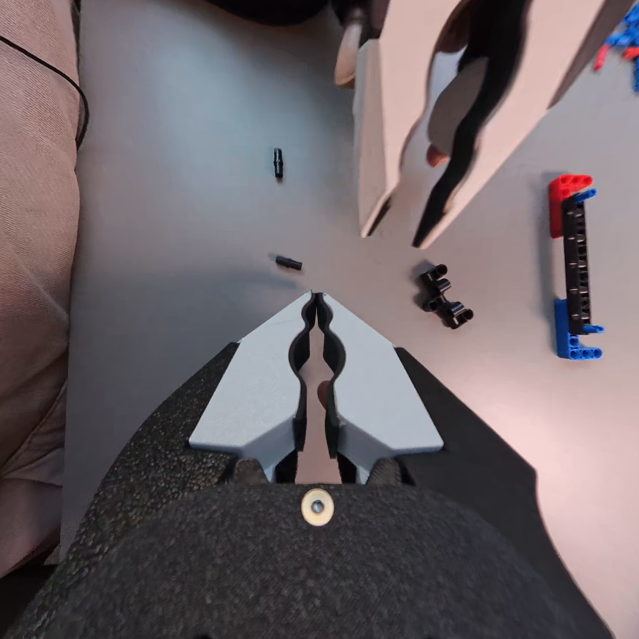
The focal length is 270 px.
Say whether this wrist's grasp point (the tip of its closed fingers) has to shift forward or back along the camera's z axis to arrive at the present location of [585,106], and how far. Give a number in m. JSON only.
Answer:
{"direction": "forward", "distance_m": 0.032}

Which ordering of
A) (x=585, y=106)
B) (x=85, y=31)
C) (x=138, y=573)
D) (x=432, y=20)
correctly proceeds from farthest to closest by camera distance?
(x=585, y=106)
(x=85, y=31)
(x=432, y=20)
(x=138, y=573)

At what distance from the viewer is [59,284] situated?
0.144 m

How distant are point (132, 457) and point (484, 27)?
7.18 inches

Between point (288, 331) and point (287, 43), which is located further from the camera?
point (287, 43)

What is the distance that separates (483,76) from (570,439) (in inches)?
8.47

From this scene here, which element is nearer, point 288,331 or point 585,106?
point 288,331

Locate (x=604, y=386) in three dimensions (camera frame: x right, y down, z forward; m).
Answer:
(0.192, 0.045, 0.181)

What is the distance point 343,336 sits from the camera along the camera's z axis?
0.328 feet

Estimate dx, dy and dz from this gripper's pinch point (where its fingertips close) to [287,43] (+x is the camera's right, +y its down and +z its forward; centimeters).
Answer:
(-2.0, -16.0, 1.7)

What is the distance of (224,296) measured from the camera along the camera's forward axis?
0.534ft

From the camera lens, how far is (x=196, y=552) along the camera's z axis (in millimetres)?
44

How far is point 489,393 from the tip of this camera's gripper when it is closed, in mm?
129

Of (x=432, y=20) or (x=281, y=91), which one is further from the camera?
(x=281, y=91)

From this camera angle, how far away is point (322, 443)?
0.541ft

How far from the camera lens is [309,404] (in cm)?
16.5

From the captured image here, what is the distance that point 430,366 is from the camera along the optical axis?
0.564 feet

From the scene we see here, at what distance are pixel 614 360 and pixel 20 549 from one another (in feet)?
1.308

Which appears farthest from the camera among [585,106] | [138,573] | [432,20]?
[585,106]

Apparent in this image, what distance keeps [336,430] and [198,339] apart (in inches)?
4.63

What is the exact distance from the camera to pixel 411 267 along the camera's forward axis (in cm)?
17.3

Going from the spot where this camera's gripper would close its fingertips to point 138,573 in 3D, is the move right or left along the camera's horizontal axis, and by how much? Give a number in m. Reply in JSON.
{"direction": "left", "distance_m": 0.028}

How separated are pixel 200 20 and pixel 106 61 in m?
0.062

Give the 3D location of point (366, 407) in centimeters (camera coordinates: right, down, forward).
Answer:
(1.3, 2.4, 7.3)

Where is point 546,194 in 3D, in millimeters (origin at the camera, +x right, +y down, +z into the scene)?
(153, -84, 181)

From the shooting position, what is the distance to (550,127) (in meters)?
0.182

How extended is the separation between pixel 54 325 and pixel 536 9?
239 millimetres
